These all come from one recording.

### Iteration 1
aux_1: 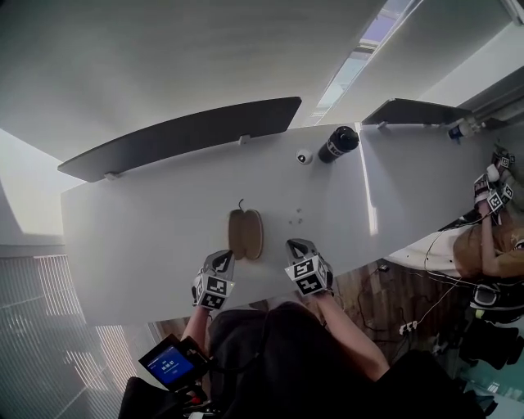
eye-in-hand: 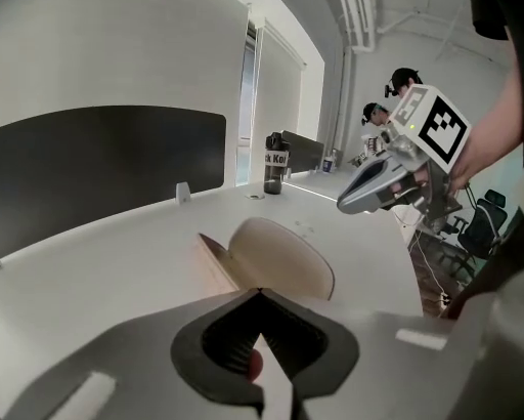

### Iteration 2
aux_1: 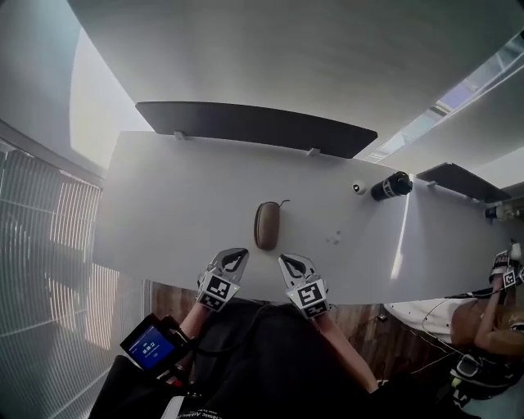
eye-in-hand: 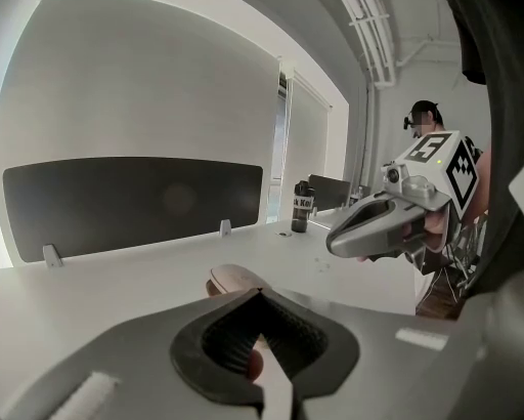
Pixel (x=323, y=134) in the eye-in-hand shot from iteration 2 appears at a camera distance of 1459 millimetres.
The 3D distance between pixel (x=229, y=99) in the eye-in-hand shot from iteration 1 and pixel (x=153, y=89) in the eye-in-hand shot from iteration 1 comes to 366 millimetres.
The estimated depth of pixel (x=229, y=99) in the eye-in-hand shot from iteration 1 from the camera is 655 millimetres.
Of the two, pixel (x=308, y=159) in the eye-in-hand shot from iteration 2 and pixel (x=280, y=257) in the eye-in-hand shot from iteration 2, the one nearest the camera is pixel (x=280, y=257) in the eye-in-hand shot from iteration 2.
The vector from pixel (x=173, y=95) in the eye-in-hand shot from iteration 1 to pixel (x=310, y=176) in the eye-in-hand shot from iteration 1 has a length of 942 millimetres.
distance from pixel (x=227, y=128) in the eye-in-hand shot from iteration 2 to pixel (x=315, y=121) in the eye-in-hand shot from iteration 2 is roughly 1024 millimetres
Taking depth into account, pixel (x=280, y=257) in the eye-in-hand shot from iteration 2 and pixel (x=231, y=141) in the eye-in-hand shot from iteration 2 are 566 millimetres apart.
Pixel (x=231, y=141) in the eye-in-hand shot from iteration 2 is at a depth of 695 millimetres.
